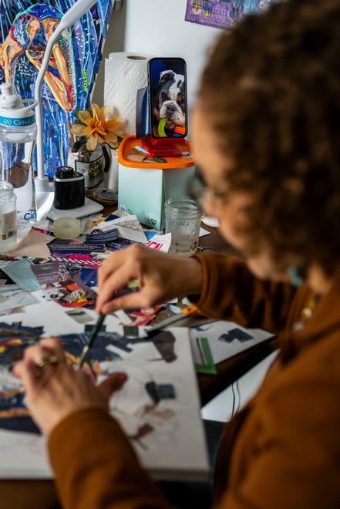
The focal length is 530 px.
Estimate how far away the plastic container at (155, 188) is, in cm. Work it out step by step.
Opposite edges: (182, 156), (156, 230)
True size across the view ~ 18.9 cm
Size in pixels = sqrt((182 - 156)**2 + (230 - 156)**2) = 78 px
Depth = focal length * true size / size in pixels = 530 * 18.9 / 78 = 128.4 cm
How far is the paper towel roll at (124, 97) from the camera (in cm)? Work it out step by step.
Opposite edges: (132, 53), (126, 134)
True size across the view ~ 21.0 cm
Size in pixels = sqrt((132 - 126)**2 + (134 - 53)**2) = 81 px
Depth = focal length * true size / size in pixels = 530 * 21.0 / 81 = 137.4 cm
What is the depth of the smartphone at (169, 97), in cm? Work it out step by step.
Opposite edges: (166, 57), (168, 137)
True size across the view ~ 19.2 cm
Size in pixels = sqrt((168 - 166)**2 + (137 - 57)**2) = 80 px
Depth = focal length * true size / size in pixels = 530 * 19.2 / 80 = 127.2 cm
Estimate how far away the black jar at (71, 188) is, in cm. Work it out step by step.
Opposite edges: (69, 166), (69, 210)
True size across the view ~ 10.4 cm
Size in pixels = 210 - 166 = 44 px
Depth = focal length * true size / size in pixels = 530 * 10.4 / 44 = 125.3 cm
